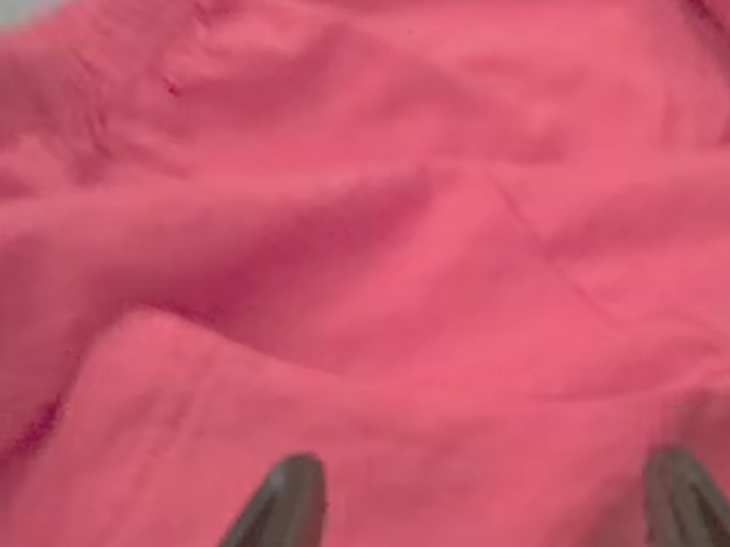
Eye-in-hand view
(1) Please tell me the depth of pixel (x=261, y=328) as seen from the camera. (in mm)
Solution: 152
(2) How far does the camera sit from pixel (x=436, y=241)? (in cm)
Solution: 15.5
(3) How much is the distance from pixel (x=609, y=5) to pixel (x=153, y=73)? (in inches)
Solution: 4.4
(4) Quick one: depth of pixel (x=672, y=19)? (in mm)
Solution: 209
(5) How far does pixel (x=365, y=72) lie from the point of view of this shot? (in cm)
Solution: 19.0
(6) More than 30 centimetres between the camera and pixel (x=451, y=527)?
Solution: no
